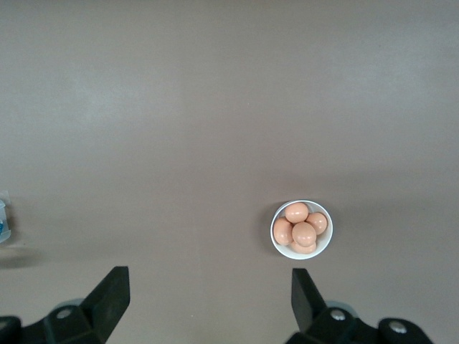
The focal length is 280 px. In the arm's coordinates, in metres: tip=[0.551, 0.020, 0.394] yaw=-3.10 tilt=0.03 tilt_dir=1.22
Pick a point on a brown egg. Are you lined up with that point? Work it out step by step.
Brown egg: pixel (282, 227)
Where the gripper would land: (226, 175)
Error right in the picture ≈ 0.107 m
Error up in the picture ≈ -0.095 m
Picture right, in the arm's axes = (cos(yaw), sin(yaw)) = (cos(-3.10), sin(-3.10)) = (-0.999, -0.042)
Picture up, in the arm's axes = (-sin(yaw), cos(yaw)) = (0.042, -0.999)
Move = error right × picture right + error up × picture up = 0.107 × (-0.999, -0.042) + (-0.095) × (0.042, -0.999) = (-0.111, 0.090) m
Target = tip + move = (0.551, 0.020) + (-0.111, 0.090) = (0.440, 0.110) m
Length of the move = √((-0.111)² + 0.090²) = 0.143 m
Lined up (within 0.02 m)? 0.143 ≥ 0.02, so no
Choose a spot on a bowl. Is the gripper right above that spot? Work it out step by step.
Bowl: pixel (323, 241)
Where the gripper would land: (226, 175)
Error right in the picture ≈ 0.186 m
Error up in the picture ≈ -0.126 m
Picture right, in the arm's axes = (cos(yaw), sin(yaw)) = (cos(-3.10), sin(-3.10)) = (-0.999, -0.042)
Picture up, in the arm's axes = (-sin(yaw), cos(yaw)) = (0.042, -0.999)
Move = error right × picture right + error up × picture up = 0.186 × (-0.999, -0.042) + (-0.126) × (0.042, -0.999) = (-0.191, 0.118) m
Target = tip + move = (0.551, 0.020) + (-0.191, 0.118) = (0.360, 0.138) m
Length of the move = √((-0.191)² + 0.118²) = 0.225 m
Lined up (within 0.02 m)? 0.225 ≥ 0.02, so no
